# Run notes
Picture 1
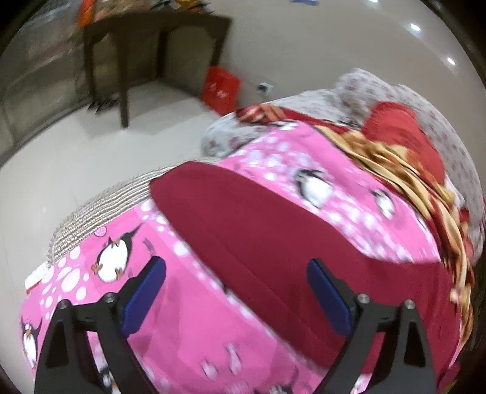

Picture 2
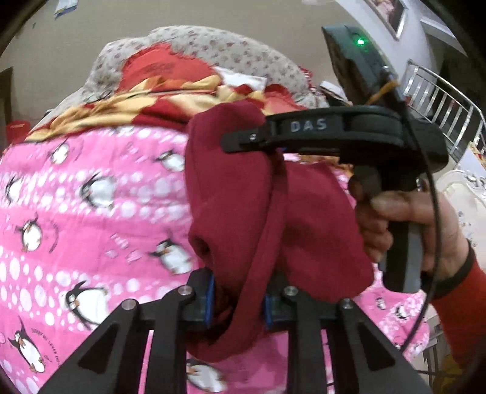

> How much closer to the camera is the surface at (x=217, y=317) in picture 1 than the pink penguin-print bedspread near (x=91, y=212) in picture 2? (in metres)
0.067
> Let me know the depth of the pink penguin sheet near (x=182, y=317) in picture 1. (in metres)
0.108
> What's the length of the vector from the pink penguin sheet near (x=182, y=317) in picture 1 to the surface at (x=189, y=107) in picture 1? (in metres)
1.511
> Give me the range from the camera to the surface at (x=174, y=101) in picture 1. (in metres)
1.323
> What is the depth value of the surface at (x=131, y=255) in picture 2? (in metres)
0.180
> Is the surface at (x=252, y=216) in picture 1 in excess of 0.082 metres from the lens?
yes
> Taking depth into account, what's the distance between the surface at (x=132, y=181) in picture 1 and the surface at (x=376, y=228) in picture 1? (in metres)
0.318
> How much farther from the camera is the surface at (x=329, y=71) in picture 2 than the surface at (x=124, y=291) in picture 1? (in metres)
0.984
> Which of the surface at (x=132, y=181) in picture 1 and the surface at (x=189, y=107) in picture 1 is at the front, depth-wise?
surface at (x=132, y=181) in picture 1
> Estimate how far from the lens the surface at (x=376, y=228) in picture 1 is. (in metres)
0.184
